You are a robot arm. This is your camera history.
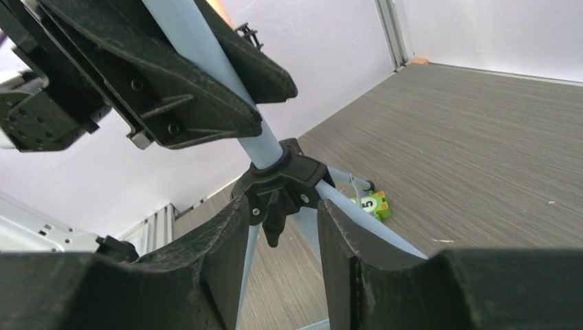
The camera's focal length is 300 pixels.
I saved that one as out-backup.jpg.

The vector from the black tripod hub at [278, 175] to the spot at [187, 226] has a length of 54.8 cm.
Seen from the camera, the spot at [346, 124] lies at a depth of 66.6 cm.
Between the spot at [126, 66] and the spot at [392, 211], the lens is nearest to the spot at [126, 66].
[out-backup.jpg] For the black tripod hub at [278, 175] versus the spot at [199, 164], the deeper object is the spot at [199, 164].
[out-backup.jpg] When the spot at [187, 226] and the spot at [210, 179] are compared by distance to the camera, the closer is the spot at [187, 226].
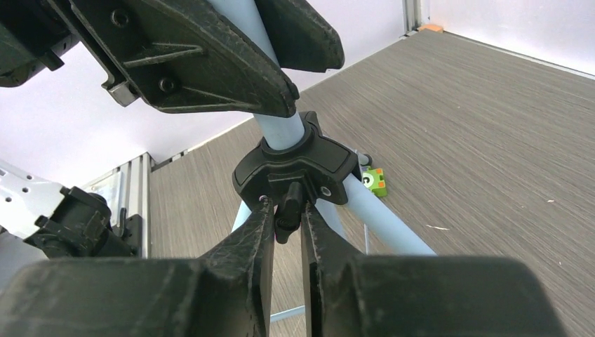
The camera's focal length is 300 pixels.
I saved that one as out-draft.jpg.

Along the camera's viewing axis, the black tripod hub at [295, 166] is 13.3 cm out.
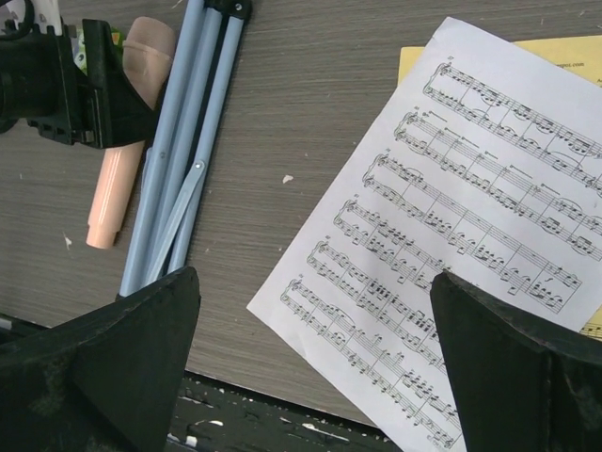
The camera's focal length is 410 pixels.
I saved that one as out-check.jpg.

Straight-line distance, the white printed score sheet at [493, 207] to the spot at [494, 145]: 4.7 cm.
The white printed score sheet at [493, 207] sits 29.4 cm from the camera.
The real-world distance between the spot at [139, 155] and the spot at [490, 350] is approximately 39.7 cm.
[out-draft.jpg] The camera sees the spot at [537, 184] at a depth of 35.3 cm.
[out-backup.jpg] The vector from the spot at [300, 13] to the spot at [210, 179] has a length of 45.8 cm.
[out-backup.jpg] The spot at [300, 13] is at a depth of 68.0 cm.
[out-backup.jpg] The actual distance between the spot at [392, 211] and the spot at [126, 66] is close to 37.8 cm.
